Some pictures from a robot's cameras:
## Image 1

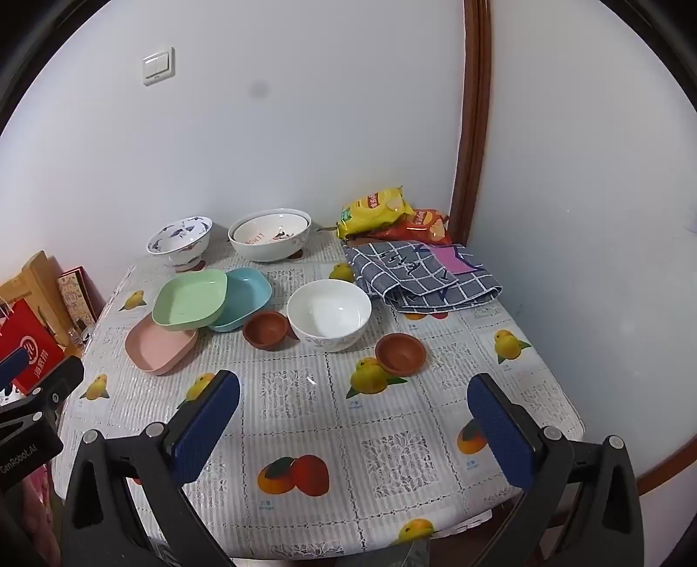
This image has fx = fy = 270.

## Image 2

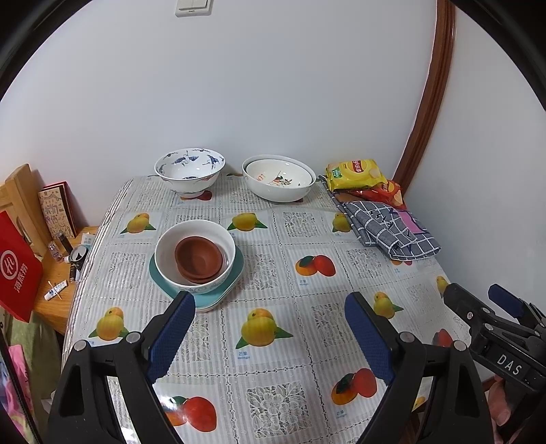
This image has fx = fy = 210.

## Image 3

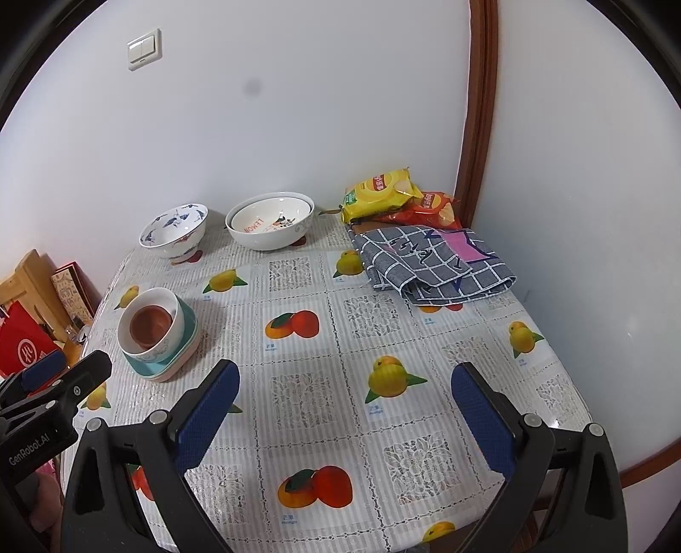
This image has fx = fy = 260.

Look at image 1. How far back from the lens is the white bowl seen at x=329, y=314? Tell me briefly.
Approximately 43.4 cm.
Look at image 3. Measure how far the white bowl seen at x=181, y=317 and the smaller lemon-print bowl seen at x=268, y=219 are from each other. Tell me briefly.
Looks like 34.9 cm.
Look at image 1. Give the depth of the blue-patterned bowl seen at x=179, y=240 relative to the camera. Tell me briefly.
I'd say 59.8 cm.
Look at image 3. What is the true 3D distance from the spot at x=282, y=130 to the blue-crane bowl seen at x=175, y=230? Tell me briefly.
36.1 cm
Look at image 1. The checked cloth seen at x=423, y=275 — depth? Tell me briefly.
I'd say 50.5 cm.
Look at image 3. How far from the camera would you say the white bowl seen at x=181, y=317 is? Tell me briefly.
Looks like 32.1 cm.
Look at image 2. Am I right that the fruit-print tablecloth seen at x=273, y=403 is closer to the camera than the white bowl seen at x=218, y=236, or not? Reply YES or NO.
YES
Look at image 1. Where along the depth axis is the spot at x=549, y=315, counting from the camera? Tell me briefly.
Depth: 48.5 cm.
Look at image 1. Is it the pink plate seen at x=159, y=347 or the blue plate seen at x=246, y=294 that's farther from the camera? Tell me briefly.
The blue plate is the farther one.
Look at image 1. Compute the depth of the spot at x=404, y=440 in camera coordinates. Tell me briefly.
Estimated at 29.1 cm.
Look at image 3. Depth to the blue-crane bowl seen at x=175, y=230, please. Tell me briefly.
Approximately 55.1 cm.
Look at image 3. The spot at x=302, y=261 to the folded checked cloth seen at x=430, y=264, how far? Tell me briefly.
About 24.0 cm apart.
